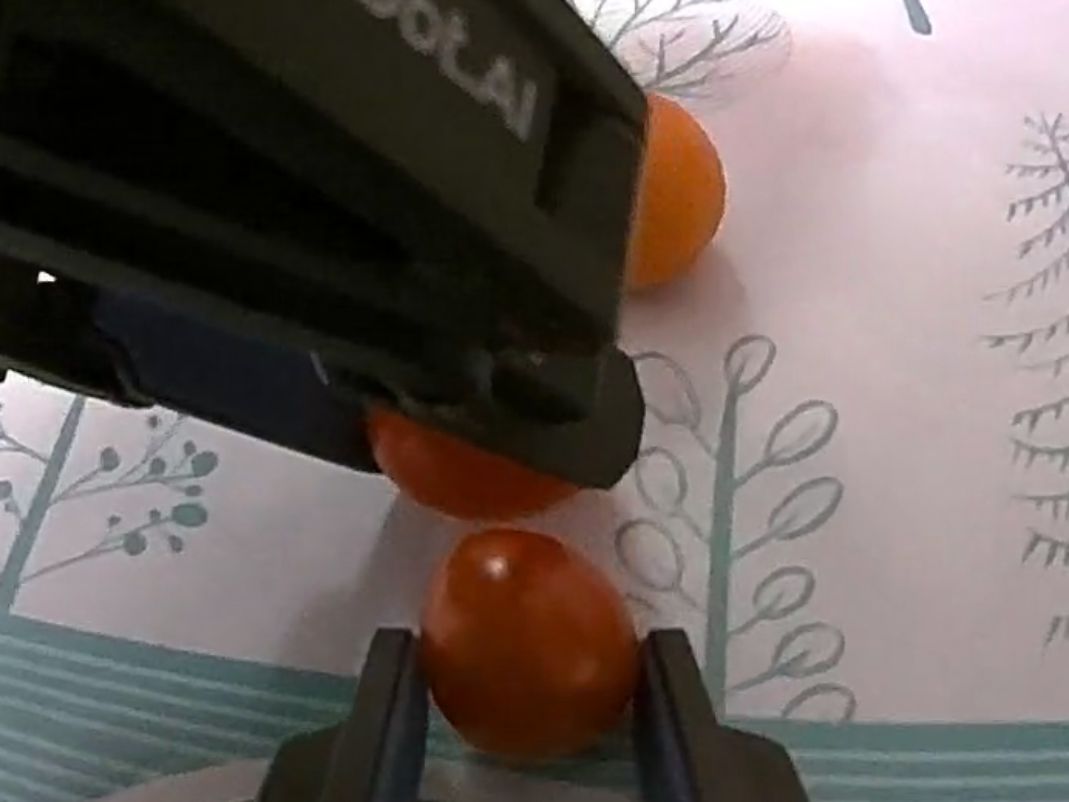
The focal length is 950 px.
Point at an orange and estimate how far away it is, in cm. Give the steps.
Location: (672, 193)
Opposite edges: (670, 286), (692, 113)
Size in pixels = √((692 − 670)² + (286 − 113)²) = 174 px
Real size ≈ 3.1 cm
Depth = focal length × real size / size in pixels = 950 × 3.1 / 174 = 16.9 cm
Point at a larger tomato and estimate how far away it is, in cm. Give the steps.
Location: (456, 476)
Opposite edges: (370, 444), (540, 512)
Size in pixels = √((540 − 370)² + (512 − 444)²) = 183 px
Real size ≈ 2.6 cm
Depth = focal length × real size / size in pixels = 950 × 2.6 / 183 = 13.5 cm
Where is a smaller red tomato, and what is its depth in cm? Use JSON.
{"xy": [529, 642], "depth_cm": 10.9}
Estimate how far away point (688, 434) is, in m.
0.16
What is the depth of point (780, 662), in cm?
13.0
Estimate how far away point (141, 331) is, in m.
0.11
